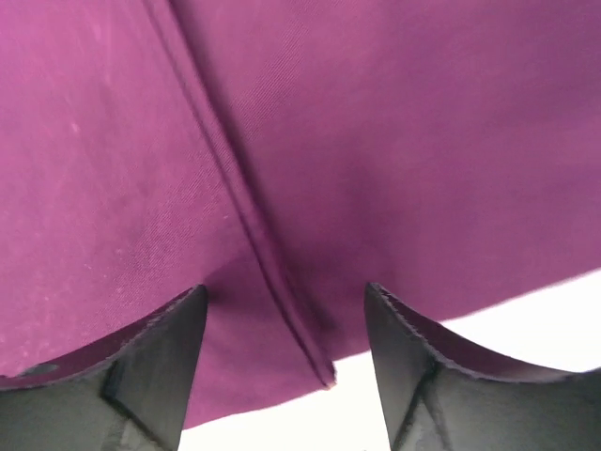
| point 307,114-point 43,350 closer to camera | Point 307,114. |
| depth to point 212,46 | 12.8 cm. |
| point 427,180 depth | 14.4 cm. |
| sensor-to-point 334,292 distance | 16.1 cm. |
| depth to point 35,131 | 13.7 cm. |
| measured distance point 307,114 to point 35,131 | 10.3 cm. |
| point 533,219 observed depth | 14.8 cm. |
